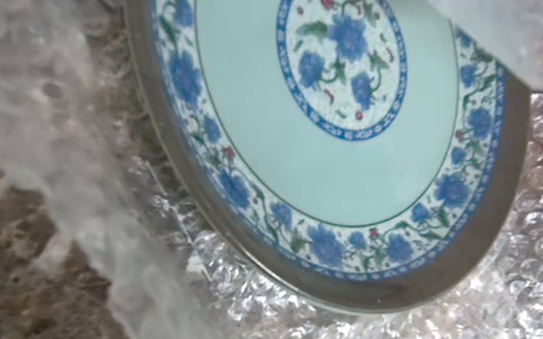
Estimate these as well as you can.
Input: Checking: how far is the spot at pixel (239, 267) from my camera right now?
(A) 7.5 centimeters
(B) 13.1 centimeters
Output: B
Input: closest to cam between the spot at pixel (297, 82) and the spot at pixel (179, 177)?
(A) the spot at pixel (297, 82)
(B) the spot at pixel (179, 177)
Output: B
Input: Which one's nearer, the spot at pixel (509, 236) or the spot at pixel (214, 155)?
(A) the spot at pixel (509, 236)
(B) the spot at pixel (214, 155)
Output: B
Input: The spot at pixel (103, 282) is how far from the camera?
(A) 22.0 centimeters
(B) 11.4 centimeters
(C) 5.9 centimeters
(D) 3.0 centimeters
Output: B
